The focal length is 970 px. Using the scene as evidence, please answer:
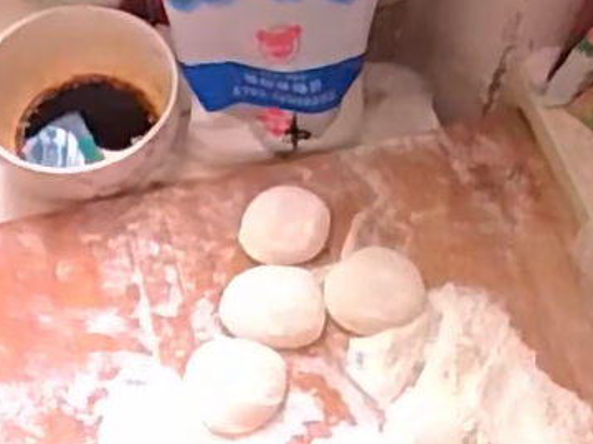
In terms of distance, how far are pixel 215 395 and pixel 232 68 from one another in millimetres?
172

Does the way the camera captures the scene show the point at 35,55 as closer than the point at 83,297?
No

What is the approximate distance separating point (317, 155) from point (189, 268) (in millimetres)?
98

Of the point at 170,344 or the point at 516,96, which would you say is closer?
the point at 170,344

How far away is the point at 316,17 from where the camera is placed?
1.614 feet

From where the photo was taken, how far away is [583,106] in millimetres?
530

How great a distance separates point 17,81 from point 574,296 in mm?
332

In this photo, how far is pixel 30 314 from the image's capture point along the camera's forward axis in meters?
0.500

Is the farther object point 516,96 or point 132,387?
point 516,96

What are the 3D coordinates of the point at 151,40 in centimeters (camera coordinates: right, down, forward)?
(-8.6, -10.7, 57.0)

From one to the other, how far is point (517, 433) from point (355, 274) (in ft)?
0.374

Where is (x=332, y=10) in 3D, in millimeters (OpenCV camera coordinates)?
(18, -107, 492)

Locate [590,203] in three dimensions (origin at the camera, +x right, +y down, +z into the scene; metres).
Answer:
(0.157, -0.010, 0.518)

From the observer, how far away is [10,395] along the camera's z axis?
0.480m

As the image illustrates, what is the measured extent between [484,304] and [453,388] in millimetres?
52

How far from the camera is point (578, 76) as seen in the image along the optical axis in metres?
0.515

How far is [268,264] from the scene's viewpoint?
1.685ft

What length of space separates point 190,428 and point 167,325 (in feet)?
0.193

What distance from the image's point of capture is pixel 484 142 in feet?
1.847

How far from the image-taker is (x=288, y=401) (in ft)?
1.580

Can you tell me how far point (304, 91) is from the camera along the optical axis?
518 millimetres
